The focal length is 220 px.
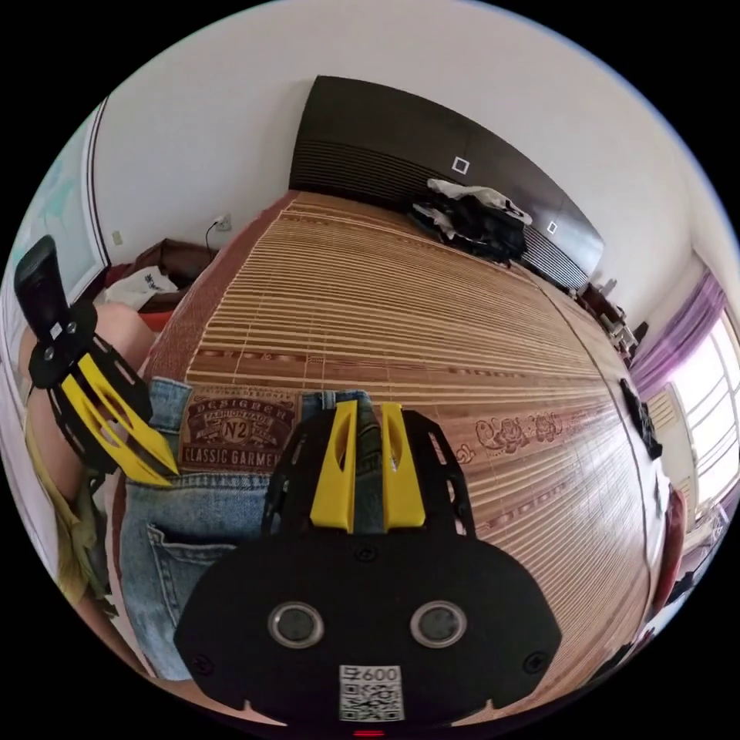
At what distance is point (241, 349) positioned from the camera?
261mm

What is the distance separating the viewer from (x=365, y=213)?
0.737 meters

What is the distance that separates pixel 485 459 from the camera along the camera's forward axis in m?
0.283

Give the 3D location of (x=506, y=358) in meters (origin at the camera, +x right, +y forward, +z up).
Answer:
(0.306, 0.432, 0.042)

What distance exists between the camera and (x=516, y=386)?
1.287ft

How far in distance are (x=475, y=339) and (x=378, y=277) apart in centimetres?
25.0

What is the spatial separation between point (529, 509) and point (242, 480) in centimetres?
39.9

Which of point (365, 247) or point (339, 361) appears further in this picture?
point (365, 247)

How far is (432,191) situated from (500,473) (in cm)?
117.5

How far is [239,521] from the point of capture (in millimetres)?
149

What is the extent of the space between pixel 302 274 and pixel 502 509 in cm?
53.2

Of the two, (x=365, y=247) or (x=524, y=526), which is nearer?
(x=524, y=526)

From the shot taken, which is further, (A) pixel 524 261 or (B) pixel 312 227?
(A) pixel 524 261

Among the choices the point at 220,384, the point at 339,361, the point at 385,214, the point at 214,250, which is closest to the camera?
the point at 220,384

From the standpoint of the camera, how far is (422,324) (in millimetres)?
404

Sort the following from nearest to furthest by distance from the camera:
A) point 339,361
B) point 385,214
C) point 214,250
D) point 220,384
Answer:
point 220,384 < point 339,361 < point 385,214 < point 214,250

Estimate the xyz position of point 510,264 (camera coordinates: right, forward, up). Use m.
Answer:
(0.679, 0.843, 0.545)

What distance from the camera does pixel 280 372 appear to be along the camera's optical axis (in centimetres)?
25.8

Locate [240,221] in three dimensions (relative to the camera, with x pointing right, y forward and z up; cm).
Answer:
(-82.0, 102.2, 98.5)

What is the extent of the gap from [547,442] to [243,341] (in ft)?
1.834

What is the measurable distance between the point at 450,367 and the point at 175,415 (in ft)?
1.298

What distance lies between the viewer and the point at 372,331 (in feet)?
1.157

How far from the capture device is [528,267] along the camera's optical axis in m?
1.292
